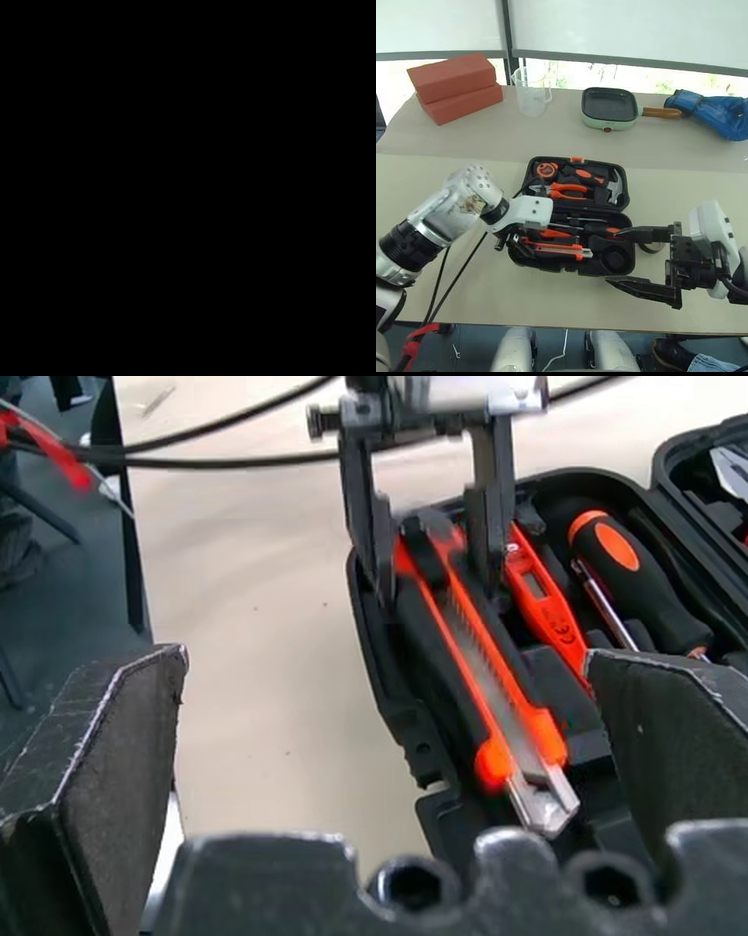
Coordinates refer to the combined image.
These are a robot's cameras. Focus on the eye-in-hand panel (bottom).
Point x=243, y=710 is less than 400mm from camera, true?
yep
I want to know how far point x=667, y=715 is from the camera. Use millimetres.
Its depth is about 82mm.
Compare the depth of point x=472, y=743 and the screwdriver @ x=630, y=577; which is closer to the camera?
I'd say point x=472, y=743.
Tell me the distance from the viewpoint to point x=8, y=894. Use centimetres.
Around 5.6cm.
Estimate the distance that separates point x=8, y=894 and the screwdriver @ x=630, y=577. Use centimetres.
Best guess: 25.3cm.
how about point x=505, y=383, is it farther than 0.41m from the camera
nope
